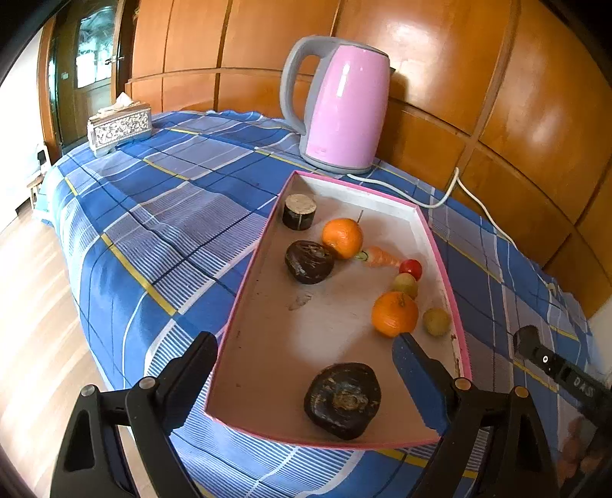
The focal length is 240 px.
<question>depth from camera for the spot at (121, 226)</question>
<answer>217 millimeters</answer>
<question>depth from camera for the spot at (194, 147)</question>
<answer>398 millimeters</answer>
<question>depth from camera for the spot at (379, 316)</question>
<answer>172 millimeters</answer>
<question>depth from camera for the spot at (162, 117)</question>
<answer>565 millimeters</answer>
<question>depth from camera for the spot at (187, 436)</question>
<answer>136 millimeters</answer>
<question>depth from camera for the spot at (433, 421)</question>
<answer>62 millimeters</answer>
